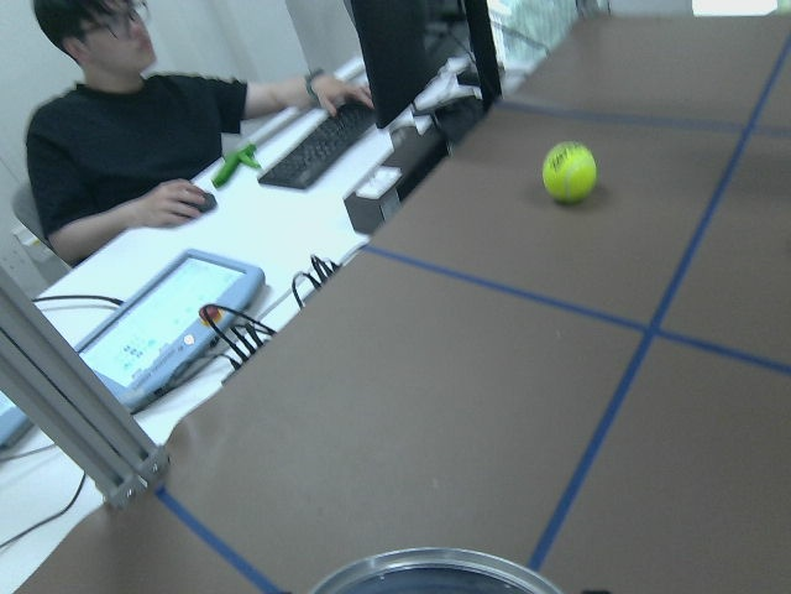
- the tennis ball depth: 27.2in.
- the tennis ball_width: 2.5in.
